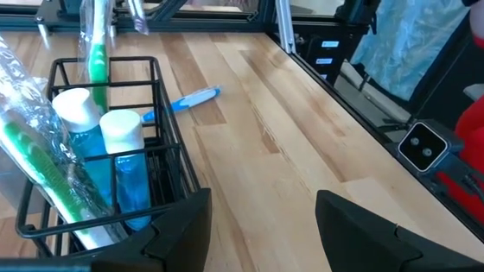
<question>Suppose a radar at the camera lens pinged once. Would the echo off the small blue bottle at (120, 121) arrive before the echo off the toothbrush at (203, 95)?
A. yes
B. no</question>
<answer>A</answer>
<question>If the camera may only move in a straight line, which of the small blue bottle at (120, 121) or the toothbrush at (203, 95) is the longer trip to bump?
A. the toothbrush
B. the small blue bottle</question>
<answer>A</answer>
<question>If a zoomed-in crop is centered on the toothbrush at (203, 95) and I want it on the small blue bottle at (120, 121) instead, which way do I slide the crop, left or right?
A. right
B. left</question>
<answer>B</answer>
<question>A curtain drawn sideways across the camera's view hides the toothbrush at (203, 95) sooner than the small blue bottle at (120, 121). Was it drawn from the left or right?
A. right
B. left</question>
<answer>A</answer>
